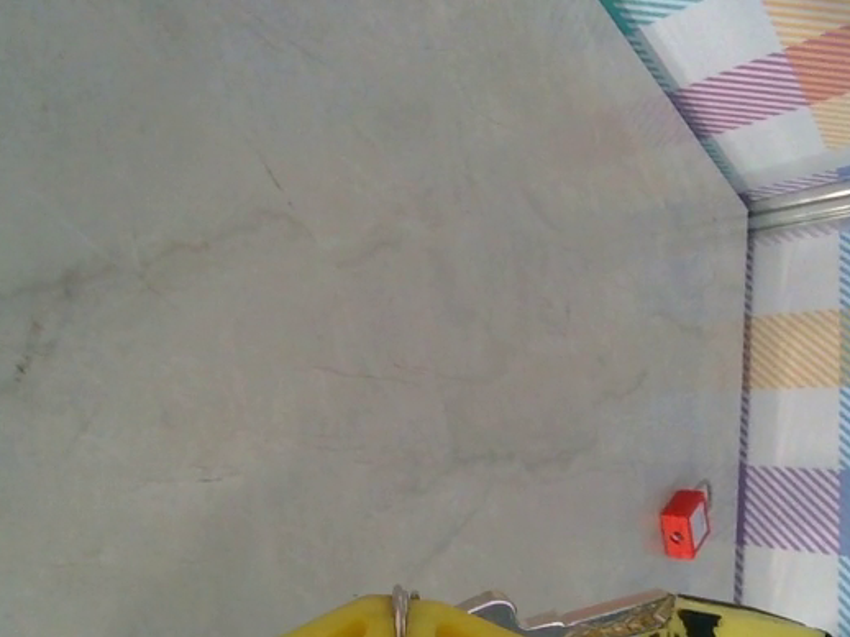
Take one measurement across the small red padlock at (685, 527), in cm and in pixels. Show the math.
True span ~ 5.5 cm
Edges: (685, 490), (685, 559)
Span in pixels = 559 - 490 = 69 px
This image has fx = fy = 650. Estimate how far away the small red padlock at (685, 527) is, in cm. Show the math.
Distance from the camera = focal length * true span / span in pixels = 650 * 5.5 / 69 = 51.8 cm
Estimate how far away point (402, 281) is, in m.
0.30
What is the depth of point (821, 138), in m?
0.62
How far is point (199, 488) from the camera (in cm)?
21.9
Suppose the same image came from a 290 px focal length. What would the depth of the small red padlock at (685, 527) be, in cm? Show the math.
Distance from the camera = focal length * true span / span in pixels = 290 * 5.5 / 69 = 23.1 cm
